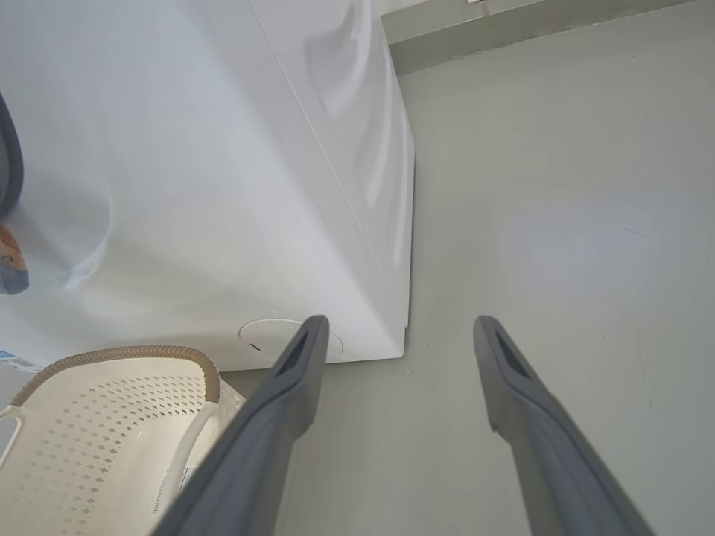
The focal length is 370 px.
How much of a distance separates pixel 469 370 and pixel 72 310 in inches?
15.95

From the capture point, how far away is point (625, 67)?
614mm

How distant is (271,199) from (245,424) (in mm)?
175

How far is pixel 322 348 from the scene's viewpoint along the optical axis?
95 millimetres

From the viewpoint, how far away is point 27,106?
8.42 inches

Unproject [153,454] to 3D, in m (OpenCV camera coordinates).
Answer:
(-0.254, 0.233, 0.473)

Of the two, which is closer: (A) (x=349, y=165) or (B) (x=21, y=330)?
(A) (x=349, y=165)

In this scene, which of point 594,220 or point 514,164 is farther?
point 514,164

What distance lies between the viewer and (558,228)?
454 millimetres

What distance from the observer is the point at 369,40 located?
43.1cm

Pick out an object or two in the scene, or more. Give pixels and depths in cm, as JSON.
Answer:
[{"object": "washing machine", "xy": [211, 187], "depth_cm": 22.5}]

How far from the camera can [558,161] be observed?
1.731 ft

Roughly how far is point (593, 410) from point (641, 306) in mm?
127

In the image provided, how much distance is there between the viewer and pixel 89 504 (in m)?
0.449

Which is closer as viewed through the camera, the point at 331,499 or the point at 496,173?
the point at 331,499

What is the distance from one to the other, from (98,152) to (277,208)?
102 mm

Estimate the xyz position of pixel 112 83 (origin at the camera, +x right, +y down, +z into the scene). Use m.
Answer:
(-0.115, -0.087, 0.178)

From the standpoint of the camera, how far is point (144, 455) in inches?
18.79
